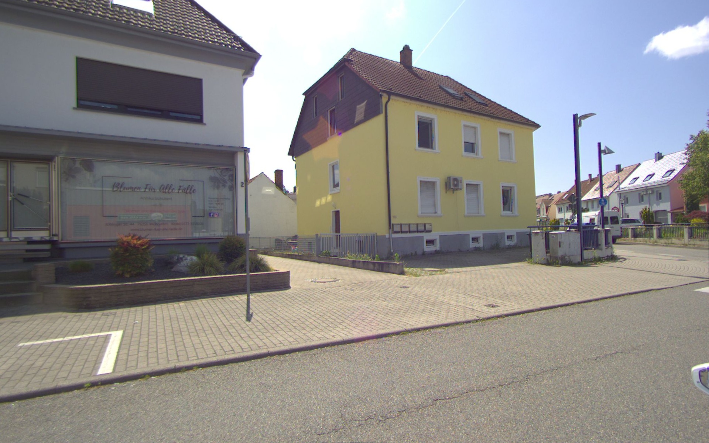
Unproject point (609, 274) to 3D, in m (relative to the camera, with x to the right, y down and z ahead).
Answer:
(6.86, 1.32, 9.87)

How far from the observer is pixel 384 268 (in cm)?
1088

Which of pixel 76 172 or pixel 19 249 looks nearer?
pixel 19 249

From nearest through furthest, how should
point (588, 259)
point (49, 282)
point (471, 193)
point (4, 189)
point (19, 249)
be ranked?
point (49, 282) < point (19, 249) < point (4, 189) < point (588, 259) < point (471, 193)

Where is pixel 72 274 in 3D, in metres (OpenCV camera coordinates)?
(-5.87, 0.99, 7.50)

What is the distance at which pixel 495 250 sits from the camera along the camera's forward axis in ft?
56.2

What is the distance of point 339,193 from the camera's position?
766 inches

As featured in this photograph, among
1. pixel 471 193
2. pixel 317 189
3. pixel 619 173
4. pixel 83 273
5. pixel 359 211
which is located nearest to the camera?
pixel 83 273

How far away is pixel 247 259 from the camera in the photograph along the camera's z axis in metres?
8.80

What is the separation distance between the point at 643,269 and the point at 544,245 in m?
3.11

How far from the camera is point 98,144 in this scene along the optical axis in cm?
1045

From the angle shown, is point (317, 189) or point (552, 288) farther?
point (317, 189)

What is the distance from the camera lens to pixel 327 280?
911 cm

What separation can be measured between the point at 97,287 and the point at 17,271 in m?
2.26

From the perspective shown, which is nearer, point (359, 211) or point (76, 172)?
point (76, 172)

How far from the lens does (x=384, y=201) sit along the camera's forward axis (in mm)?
16290

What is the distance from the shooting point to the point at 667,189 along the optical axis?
53286 mm

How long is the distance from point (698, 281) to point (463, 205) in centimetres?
1066

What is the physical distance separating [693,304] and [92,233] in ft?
46.9

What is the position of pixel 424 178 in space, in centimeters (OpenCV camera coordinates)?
(332, -216, 1790)

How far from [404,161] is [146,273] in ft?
39.8

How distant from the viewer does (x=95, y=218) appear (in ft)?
34.1

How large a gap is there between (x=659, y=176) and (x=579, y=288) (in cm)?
6180
